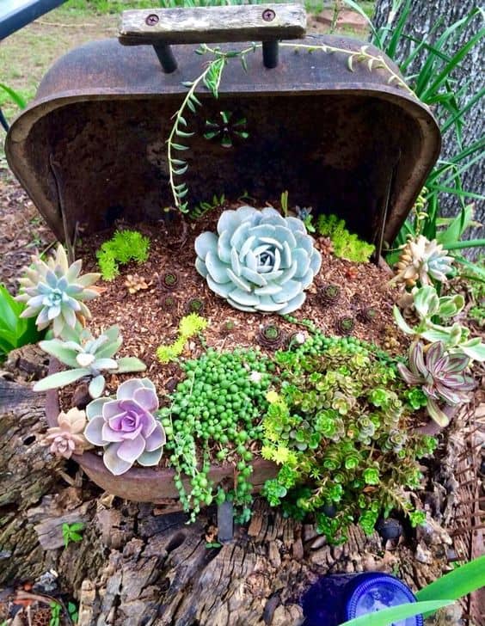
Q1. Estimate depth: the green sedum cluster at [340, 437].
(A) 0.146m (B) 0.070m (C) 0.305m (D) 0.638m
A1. (D)

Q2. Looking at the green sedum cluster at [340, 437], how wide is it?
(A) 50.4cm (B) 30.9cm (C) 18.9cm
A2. (C)

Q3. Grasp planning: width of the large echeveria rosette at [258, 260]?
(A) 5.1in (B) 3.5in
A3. (A)

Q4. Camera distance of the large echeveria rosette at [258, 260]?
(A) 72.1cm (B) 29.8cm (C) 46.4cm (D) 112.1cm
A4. (A)

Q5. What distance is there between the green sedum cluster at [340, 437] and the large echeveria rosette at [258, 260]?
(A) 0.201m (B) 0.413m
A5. (A)

